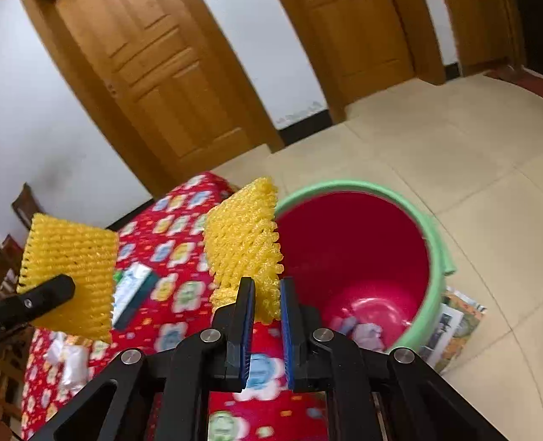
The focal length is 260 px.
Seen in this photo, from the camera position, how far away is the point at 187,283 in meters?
0.265

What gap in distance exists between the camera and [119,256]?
394 millimetres

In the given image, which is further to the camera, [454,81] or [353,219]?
[454,81]

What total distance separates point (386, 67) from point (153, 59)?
1625 mm

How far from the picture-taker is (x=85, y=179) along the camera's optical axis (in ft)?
5.030

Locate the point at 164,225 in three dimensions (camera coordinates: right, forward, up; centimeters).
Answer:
(-16.9, 38.9, -0.8)

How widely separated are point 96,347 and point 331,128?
1613 millimetres

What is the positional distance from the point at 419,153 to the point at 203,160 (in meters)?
1.422

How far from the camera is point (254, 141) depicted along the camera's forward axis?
1.762m

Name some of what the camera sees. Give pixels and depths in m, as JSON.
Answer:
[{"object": "green-rimmed red bin", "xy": [434, 240], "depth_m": 0.203}]

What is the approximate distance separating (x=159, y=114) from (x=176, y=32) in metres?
0.583

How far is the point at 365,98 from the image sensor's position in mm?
1664

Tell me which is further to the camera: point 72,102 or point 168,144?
point 168,144

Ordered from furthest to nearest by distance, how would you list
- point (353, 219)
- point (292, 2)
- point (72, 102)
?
point (72, 102) > point (292, 2) > point (353, 219)

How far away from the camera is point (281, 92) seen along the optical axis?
139.9 centimetres

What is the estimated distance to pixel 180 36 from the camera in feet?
4.088

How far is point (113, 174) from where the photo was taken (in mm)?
1560

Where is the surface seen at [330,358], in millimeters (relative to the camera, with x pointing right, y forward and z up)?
(18, 70, -42)
